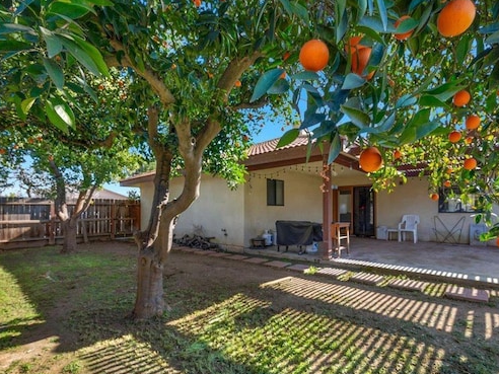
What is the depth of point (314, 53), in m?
0.92
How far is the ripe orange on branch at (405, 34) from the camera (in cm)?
91.3
